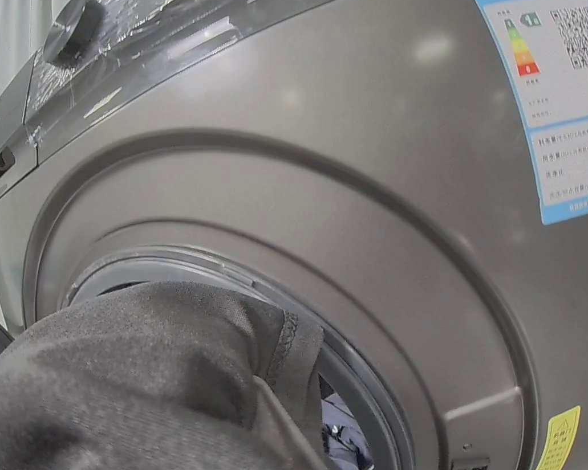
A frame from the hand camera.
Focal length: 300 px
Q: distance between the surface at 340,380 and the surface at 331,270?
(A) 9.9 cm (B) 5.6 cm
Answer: (B) 5.6 cm
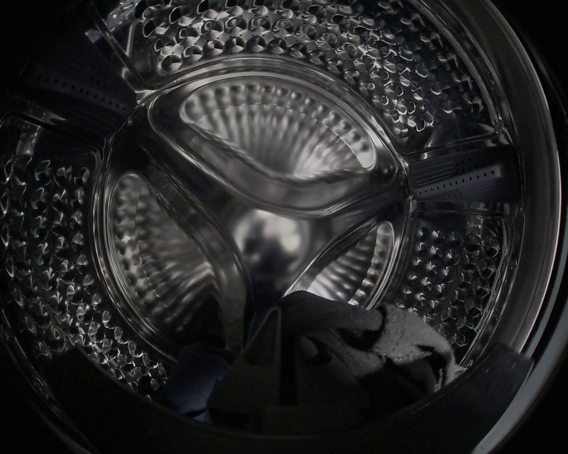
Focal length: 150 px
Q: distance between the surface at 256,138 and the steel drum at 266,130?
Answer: 1.8 cm.
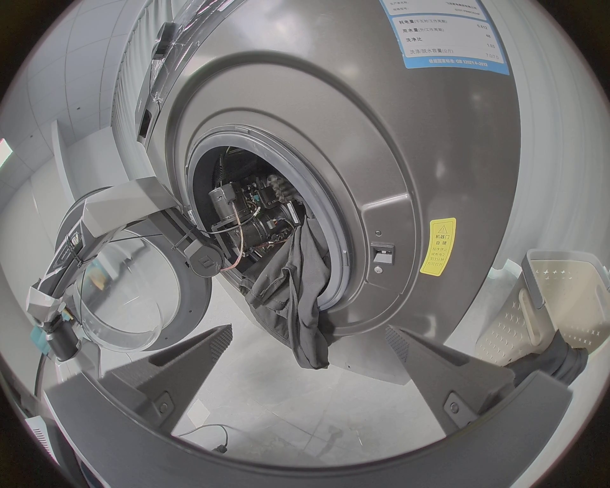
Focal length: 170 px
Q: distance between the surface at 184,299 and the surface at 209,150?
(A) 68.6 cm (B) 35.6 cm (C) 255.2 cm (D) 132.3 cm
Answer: (B) 35.6 cm
